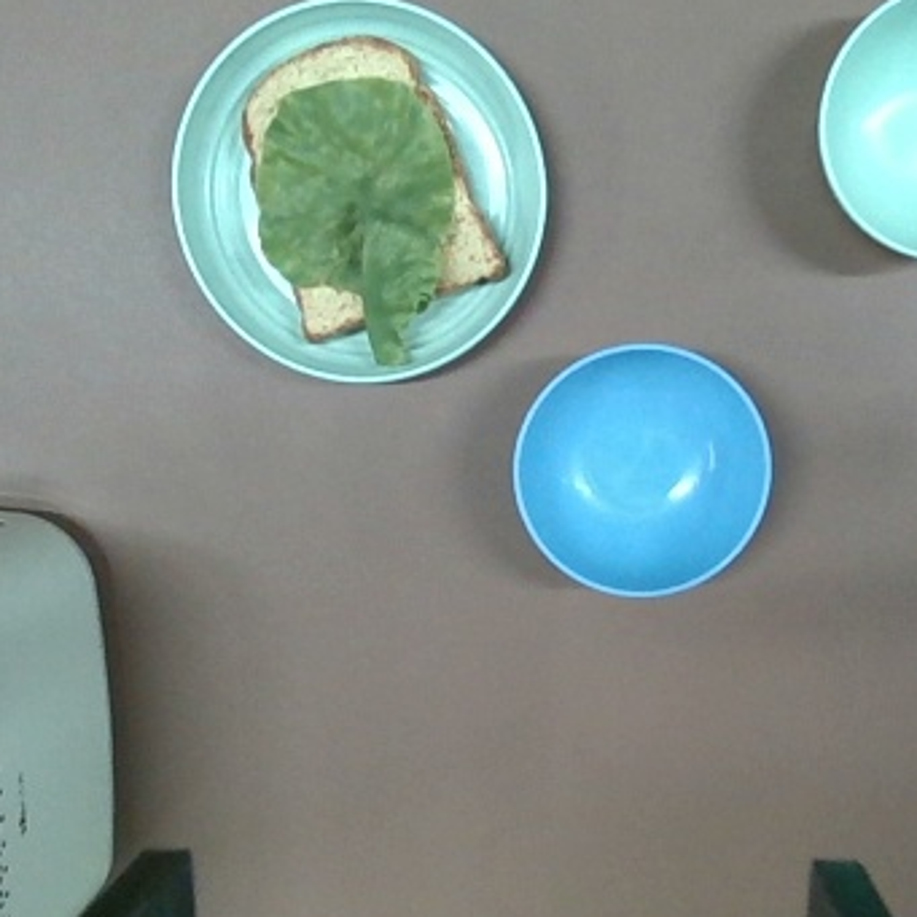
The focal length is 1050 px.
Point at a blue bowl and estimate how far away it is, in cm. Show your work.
Pixel: (641, 463)
Edge pixels: (514, 470), (770, 470)
Apparent span = 770 − 514 = 256 px
Physical span ≈ 13.6 cm
Distance from the camera = focal length × physical span ÷ apparent span = 1050 × 13.6 ÷ 256 = 55.8 cm
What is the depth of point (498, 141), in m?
0.56
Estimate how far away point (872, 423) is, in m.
0.60
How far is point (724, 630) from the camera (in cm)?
62.3
